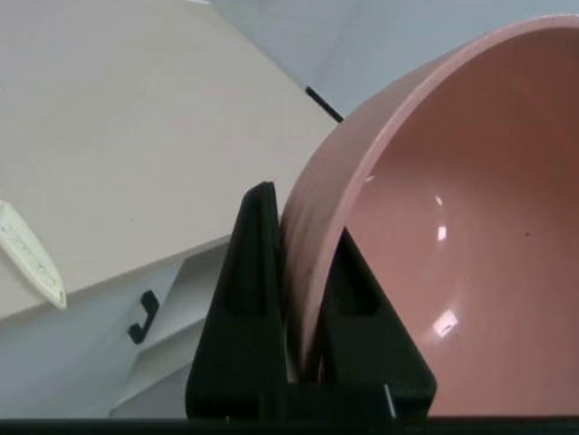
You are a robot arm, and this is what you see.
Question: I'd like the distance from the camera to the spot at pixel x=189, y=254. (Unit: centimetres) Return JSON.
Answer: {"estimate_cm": 41.6}

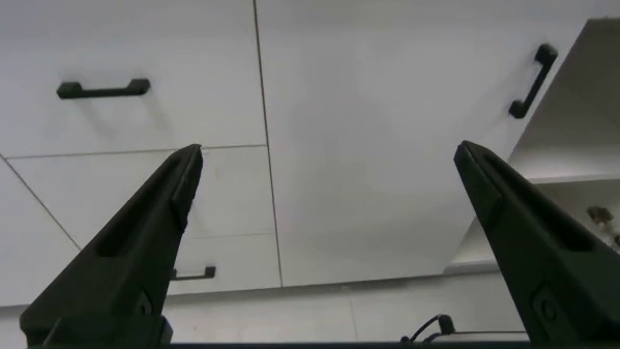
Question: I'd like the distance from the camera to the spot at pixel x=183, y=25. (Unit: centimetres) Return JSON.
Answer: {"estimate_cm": 36.3}

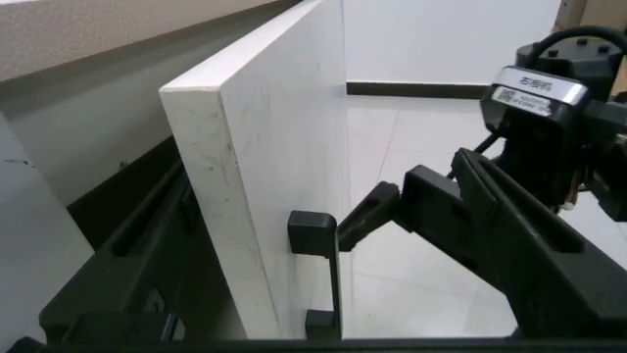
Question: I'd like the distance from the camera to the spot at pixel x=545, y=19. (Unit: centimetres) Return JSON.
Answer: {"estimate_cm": 137.5}

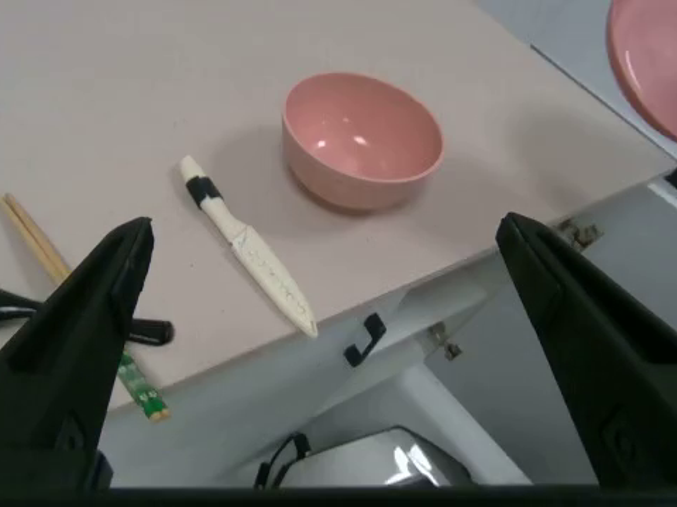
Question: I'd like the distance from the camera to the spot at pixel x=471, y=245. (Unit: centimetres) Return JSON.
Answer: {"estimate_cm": 45.5}

